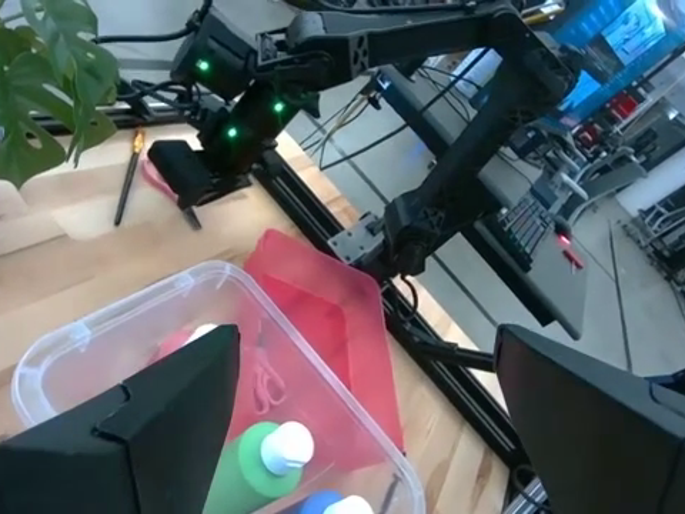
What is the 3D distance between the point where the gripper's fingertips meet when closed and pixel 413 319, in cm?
65.7

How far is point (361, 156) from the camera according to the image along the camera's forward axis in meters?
3.205

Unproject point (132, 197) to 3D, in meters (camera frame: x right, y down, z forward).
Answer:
(-0.254, -0.071, 0.548)

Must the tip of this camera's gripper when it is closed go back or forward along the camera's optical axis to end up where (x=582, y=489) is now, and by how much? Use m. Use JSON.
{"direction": "back", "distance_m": 0.032}

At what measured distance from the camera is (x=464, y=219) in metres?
1.040

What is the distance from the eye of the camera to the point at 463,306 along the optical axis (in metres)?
2.880

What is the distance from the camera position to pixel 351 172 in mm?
2964

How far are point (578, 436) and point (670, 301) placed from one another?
6.226 m

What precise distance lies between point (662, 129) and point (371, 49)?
5.455 metres

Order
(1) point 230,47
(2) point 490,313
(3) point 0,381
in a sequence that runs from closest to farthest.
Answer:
(3) point 0,381, (1) point 230,47, (2) point 490,313

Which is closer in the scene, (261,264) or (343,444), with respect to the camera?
(343,444)

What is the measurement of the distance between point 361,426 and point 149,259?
11.99 inches

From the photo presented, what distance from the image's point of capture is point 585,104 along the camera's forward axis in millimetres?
1134

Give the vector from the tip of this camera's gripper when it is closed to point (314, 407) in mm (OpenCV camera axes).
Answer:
(-30, 104, 268)

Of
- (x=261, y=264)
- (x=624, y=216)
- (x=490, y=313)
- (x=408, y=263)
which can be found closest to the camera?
(x=261, y=264)

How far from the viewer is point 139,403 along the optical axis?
67mm

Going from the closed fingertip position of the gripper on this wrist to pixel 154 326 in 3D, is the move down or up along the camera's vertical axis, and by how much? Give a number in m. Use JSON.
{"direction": "down", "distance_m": 0.029}

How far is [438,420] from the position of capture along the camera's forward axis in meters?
0.662

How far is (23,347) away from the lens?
14.66 inches

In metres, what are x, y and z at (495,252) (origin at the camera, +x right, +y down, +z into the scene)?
(0.355, -0.011, 1.082)

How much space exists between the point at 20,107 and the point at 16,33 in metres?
0.047

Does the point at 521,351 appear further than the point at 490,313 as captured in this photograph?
No

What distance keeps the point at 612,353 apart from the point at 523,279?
300.5cm

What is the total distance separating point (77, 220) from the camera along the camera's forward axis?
48.0 cm

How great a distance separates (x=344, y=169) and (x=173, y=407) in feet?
9.560

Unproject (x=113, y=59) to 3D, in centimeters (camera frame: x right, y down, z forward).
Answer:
(-18.2, -15.7, 36.1)

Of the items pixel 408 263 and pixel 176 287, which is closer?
pixel 176 287
